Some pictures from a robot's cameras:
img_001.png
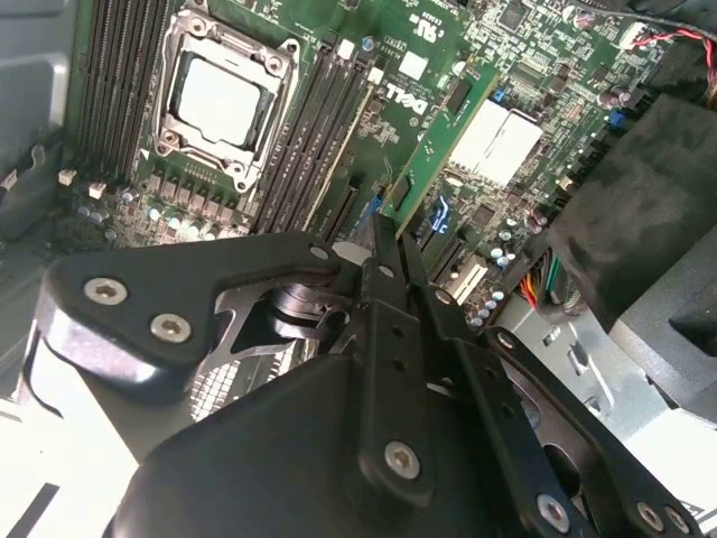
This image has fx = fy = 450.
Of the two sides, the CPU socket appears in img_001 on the left.
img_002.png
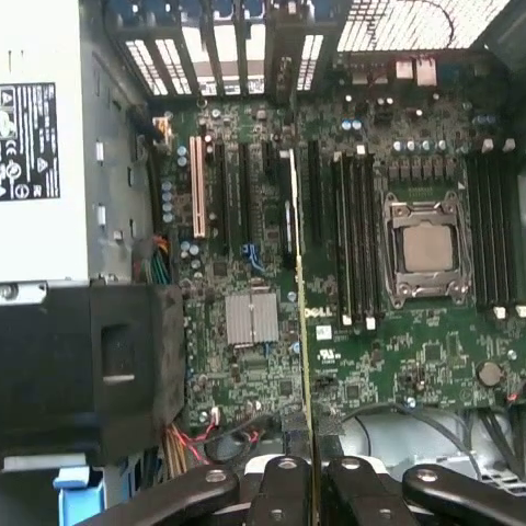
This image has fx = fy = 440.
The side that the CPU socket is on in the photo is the right.
